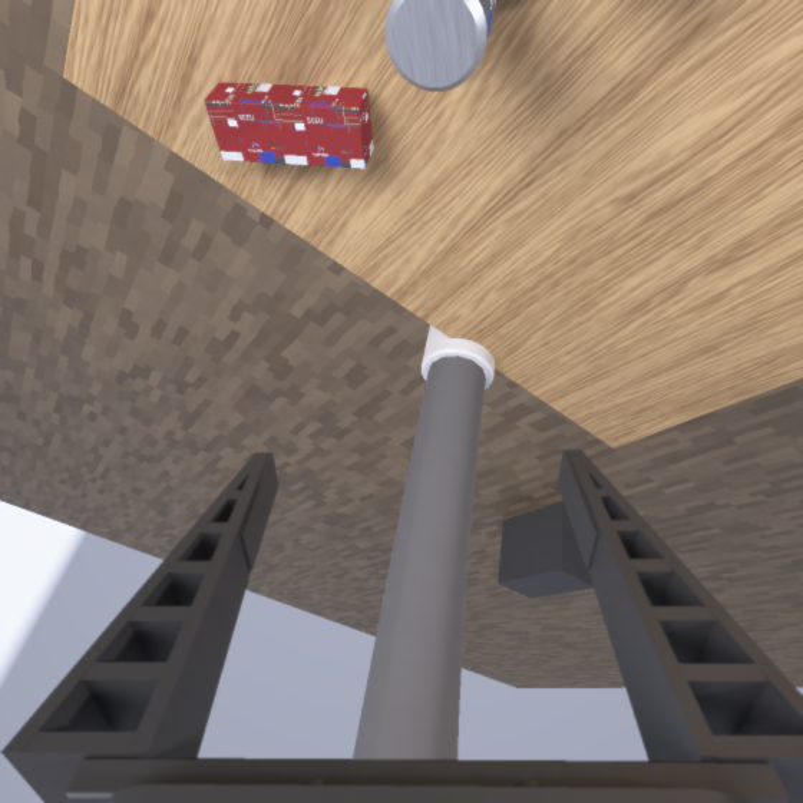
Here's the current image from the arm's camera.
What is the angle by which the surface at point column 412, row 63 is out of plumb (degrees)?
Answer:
90
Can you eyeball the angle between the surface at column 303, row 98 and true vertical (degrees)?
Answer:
1
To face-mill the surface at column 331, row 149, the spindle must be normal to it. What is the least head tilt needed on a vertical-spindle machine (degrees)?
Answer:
0
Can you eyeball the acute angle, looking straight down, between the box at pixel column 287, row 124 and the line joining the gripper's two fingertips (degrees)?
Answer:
1
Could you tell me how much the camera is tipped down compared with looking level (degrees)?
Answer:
35
